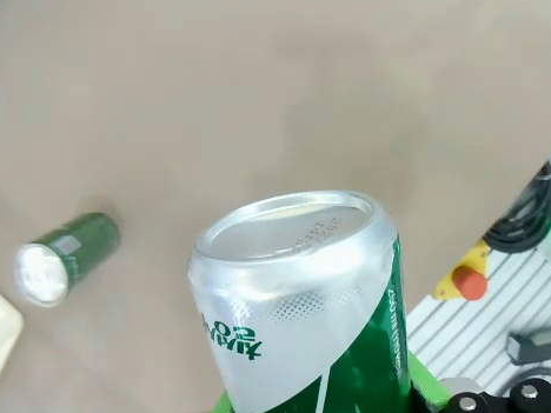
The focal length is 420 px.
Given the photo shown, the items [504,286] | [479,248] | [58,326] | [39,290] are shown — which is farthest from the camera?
[504,286]

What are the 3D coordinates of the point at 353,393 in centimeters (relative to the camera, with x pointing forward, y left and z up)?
(9.5, -1.9, -4.5)

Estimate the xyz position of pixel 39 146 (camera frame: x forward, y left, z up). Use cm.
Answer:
(41.4, 25.6, 7.1)

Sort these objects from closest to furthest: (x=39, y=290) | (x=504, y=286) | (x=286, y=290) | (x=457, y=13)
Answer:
(x=286, y=290) → (x=39, y=290) → (x=457, y=13) → (x=504, y=286)

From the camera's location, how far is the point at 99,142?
1.361 ft

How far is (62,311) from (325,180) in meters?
0.335

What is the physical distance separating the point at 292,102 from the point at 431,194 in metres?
0.171

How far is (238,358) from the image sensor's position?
0.099m

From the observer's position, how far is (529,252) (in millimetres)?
568

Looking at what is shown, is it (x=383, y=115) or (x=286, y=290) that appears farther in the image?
(x=383, y=115)

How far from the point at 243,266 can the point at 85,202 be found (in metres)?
0.387

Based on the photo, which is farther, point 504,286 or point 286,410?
point 504,286

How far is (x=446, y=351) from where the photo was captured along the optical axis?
0.604 meters

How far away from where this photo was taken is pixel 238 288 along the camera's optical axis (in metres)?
0.092

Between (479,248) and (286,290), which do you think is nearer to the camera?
(286,290)

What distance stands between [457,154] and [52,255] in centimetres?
39.2

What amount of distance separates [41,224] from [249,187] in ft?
0.780

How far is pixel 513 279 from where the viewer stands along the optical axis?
57.8 centimetres

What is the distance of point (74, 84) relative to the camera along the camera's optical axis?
0.403m

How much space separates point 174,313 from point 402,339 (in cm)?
38.3

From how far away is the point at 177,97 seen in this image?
1.337 ft

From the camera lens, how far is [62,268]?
30.2 cm

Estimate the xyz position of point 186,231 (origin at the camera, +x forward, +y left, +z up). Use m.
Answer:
(0.432, 0.092, -0.024)
